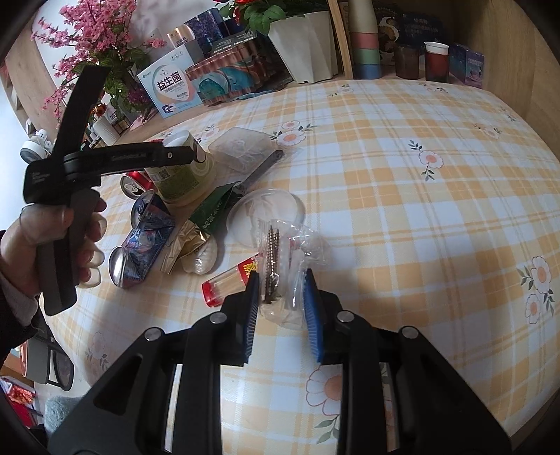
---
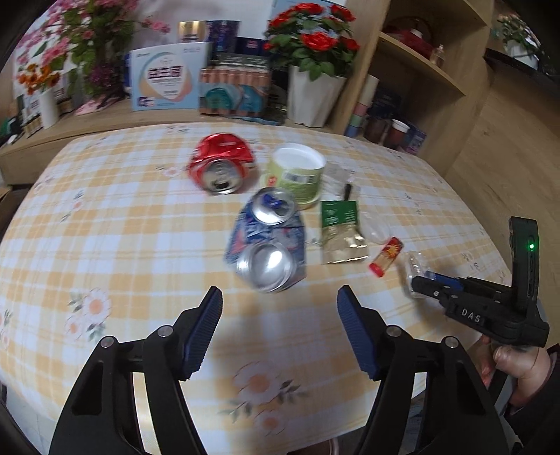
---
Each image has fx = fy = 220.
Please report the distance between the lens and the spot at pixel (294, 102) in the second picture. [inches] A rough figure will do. about 22 in
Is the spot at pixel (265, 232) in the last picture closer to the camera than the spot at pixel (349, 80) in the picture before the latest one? yes
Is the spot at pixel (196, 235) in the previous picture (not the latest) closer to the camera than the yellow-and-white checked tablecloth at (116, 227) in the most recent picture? yes
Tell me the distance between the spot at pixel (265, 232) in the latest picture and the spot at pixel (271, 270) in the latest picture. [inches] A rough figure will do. about 2 in
